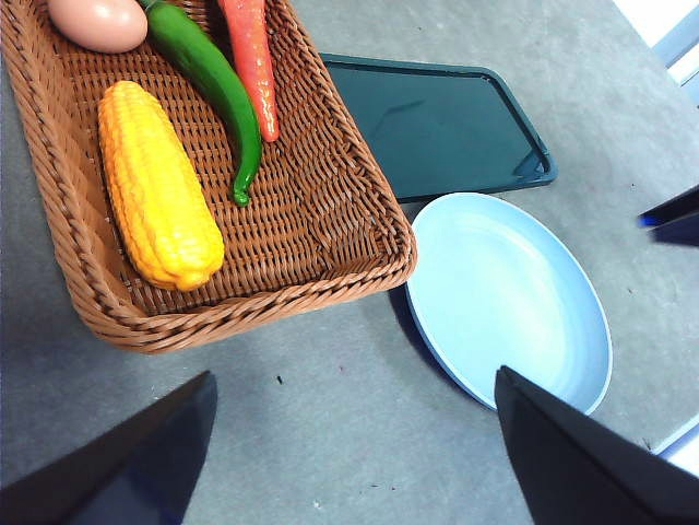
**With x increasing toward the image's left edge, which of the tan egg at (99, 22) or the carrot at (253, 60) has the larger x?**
the tan egg

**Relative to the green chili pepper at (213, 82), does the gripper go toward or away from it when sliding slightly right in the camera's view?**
away from

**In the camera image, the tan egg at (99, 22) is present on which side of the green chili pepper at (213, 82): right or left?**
left

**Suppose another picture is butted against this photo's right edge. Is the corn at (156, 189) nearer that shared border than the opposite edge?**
no

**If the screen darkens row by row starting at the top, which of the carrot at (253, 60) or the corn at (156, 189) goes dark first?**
the carrot

